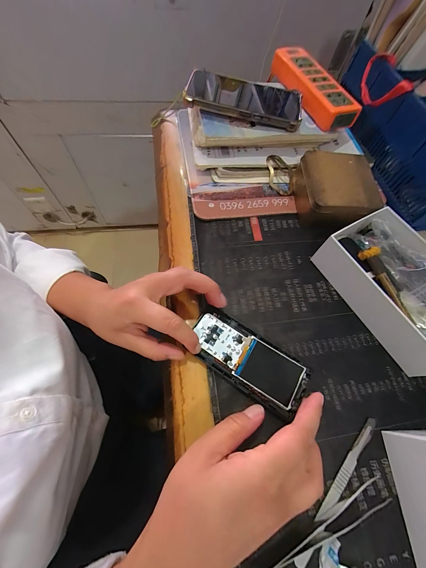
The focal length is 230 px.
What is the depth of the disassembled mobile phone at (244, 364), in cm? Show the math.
Edge pixels: (193, 326), (302, 398)
Physical size parallel to the image plane ≈ 13.3 cm
Size in pixels = √((302 − 193)² + (398 − 326)²) = 131 px
Depth = focal length × physical size / size in pixels = 230 × 13.3 / 131 = 23.4 cm
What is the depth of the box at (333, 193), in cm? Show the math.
Edge pixels: (293, 193), (382, 194)
Physical size parallel to the image plane ≈ 12.3 cm
Size in pixels = √((382 − 293)² + (194 − 193)²) = 89 px
Depth = focal length × physical size / size in pixels = 230 × 12.3 / 89 = 31.8 cm
